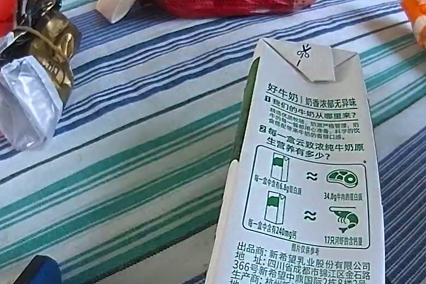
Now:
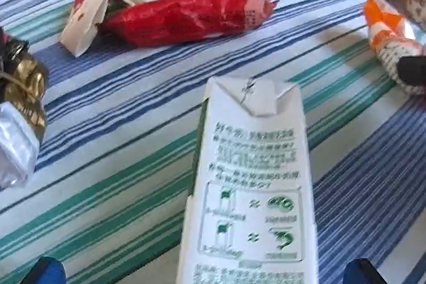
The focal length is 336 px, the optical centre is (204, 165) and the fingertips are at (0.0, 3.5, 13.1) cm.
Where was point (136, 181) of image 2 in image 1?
[168, 152]
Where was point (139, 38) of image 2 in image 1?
[181, 8]
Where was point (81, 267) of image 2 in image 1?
[96, 242]
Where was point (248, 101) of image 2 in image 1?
[304, 65]
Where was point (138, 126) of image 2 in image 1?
[174, 95]
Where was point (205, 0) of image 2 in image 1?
out of view
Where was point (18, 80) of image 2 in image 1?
[46, 37]
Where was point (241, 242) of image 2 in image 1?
[295, 220]
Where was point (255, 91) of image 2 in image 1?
[311, 55]
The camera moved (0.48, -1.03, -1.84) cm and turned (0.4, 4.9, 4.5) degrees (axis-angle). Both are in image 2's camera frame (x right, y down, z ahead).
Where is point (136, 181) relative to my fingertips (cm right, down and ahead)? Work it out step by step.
Same point in image 1: (168, 152)
Lens distortion: small
With the camera's turn undone = (168, 152) rotated by (-0.4, -4.9, -4.5) degrees = (138, 158)
Parallax in y = 158 - 181 = -23 px
Pixels from centre = 158 - 165 = -7 px
Depth = (focal length · move down - pixels from centre · move ahead) / parallax = (336 · (-1.03) - (-7) · (-1.84)) / (-23) = (-346.08 - 12.88) / (-23) = -358.96 / (-23) = 15.6 cm
Right of the camera = (x - centre x) · depth / focal length = (136 - 204) · 15.6 / 336 = -3.2 cm
Down from the camera = (y - centre y) · depth / focal length = (181 - 165) · 15.6 / 336 = 0.7 cm
Offset = (right, down, depth) - fingertips = (-3.2, 0.7, 15.6) - (0.0, 3.5, 13.1) = (-3.2, -2.8, 2.5) cm
Is that point where the fingertips would close? no
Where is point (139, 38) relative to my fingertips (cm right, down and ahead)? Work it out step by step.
Same point in image 1: (181, 8)
Lens distortion: too large to triangulate
Estimated depth ≈ 21.1 cm
Right of the camera ≈ -4.3 cm
Down from the camera ≈ -8.5 cm
Offset = (right, down, depth) - fingertips = (-4.3, -8.5, 21.1) - (0.0, 3.5, 13.1) = (-4.3, -12.0, 8.0) cm
Is that point where the fingertips would close? no
